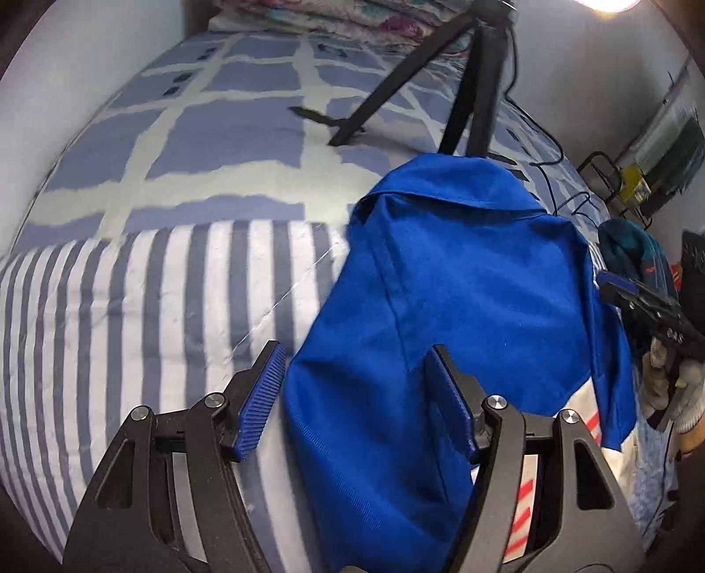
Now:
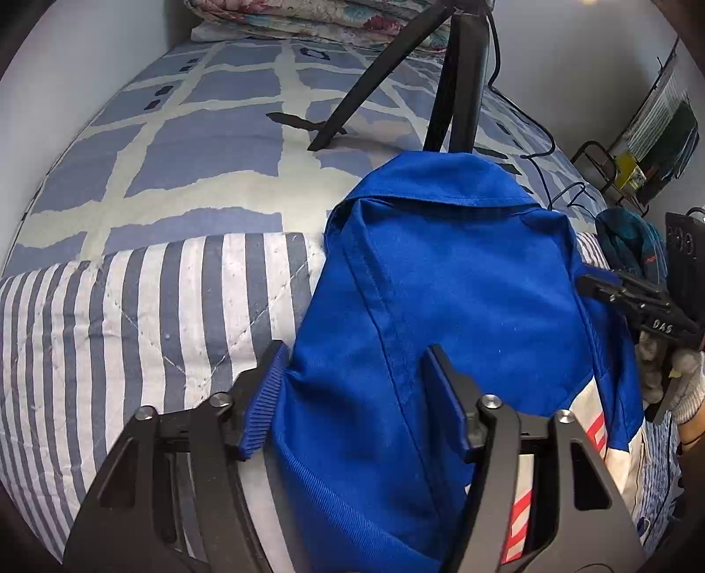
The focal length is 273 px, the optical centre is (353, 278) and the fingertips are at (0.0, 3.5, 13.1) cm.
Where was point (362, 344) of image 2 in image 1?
[380, 329]
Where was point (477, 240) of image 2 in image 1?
[487, 240]
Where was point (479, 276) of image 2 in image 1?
[487, 273]
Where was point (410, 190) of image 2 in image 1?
[428, 189]
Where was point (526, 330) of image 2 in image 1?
[528, 327]
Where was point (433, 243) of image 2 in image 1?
[446, 240]
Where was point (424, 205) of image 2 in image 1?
[440, 204]
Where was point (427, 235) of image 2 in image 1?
[441, 233]
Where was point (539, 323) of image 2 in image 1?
[541, 322]
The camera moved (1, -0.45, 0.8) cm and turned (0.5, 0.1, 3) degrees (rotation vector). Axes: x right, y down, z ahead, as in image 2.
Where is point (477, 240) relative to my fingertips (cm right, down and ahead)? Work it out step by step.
Match in image 1: (487, 240)
Lens distortion: small
Without the rotation = (487, 240) rotated by (-0.5, -0.1, -3) degrees = (484, 236)
Shift in x = 484 - 477 = 7 px, too small to triangulate
Estimated depth ≈ 15.4 cm
Right of the camera ≈ 7.6 cm
Down from the camera ≈ -2.3 cm
Offset = (right, down, depth) - fingertips = (7.6, -2.3, 15.4) - (0.0, 3.5, 13.1) = (7.6, -5.8, 2.3) cm
Between the fingers? no
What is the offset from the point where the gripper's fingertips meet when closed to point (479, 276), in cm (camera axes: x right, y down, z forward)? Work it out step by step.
Match in image 1: (487, 273)
Lens distortion: small
Without the rotation = (487, 273) rotated by (-0.5, -0.1, -3) degrees = (486, 268)
Shift in y = 268 - 276 = -8 px, too small to triangulate
Estimated depth ≈ 14.2 cm
Right of the camera ≈ 7.1 cm
Down from the camera ≈ -0.1 cm
Offset = (right, down, depth) - fingertips = (7.1, -0.1, 14.2) - (0.0, 3.5, 13.1) = (7.1, -3.6, 1.1) cm
Between the fingers? no
